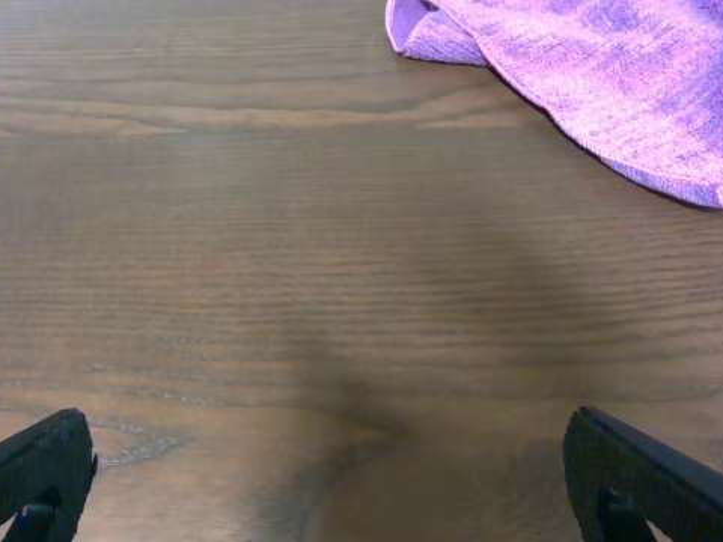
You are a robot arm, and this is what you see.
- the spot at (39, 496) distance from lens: 0.08 m.
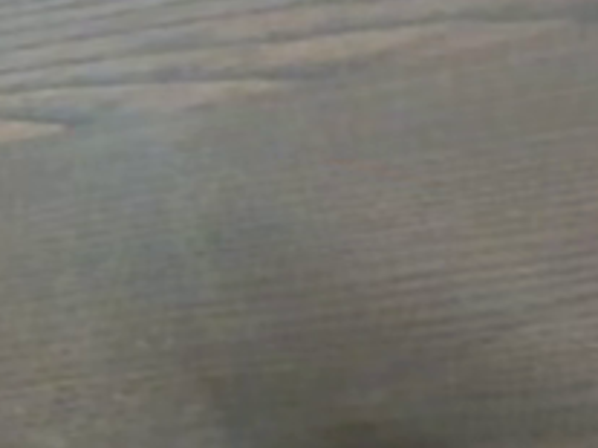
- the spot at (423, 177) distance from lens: 0.28 m.
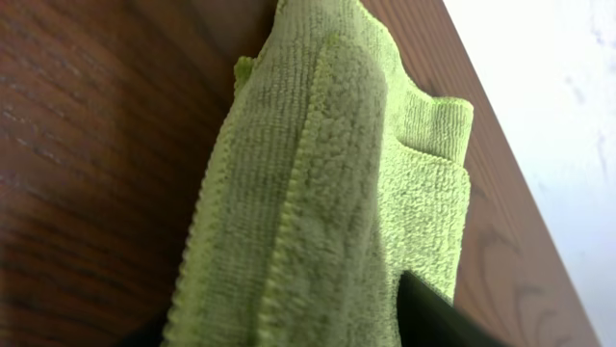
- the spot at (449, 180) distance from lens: 0.15 m.
